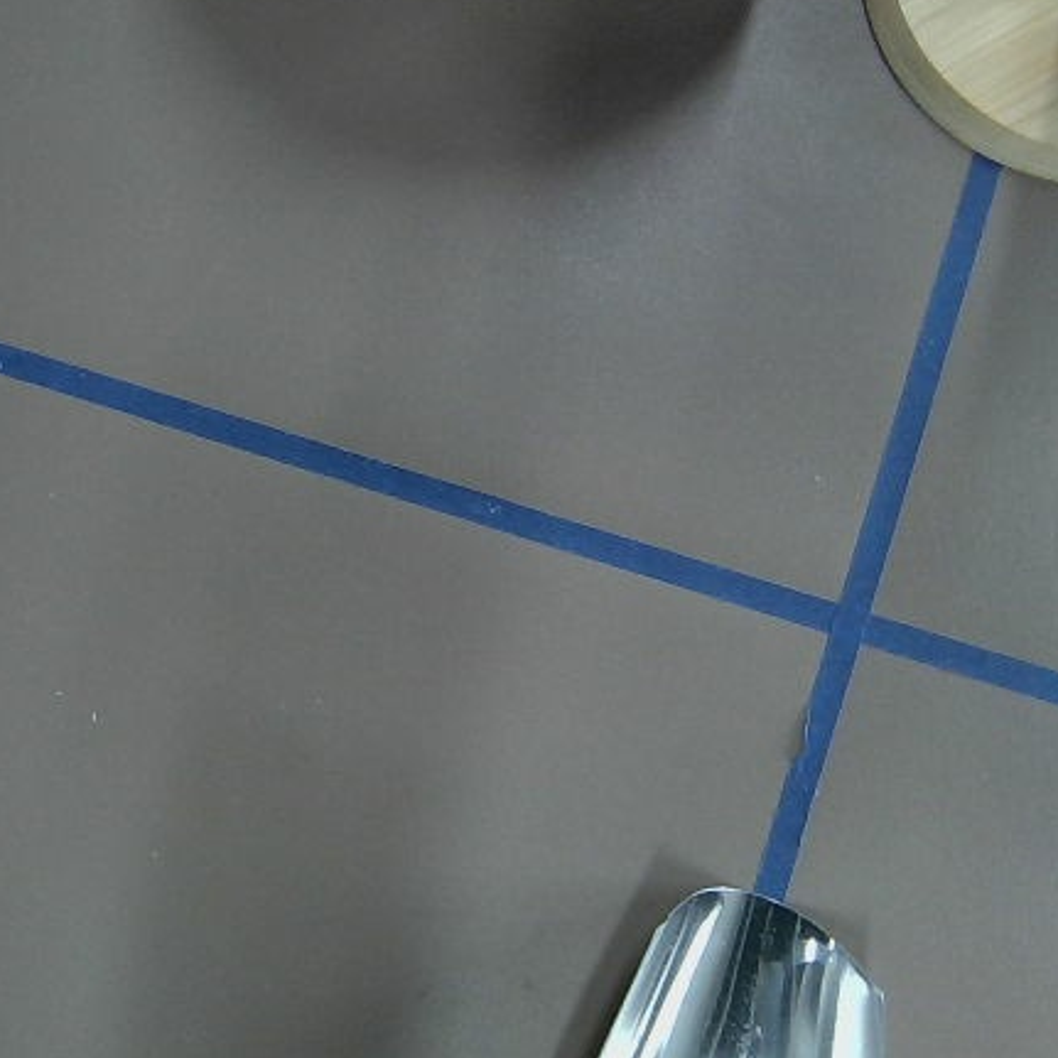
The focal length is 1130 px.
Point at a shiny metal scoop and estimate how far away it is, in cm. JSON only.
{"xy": [749, 1022], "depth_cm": 33.0}
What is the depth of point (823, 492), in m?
0.361
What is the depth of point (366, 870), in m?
0.356
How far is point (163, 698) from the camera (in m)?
0.362
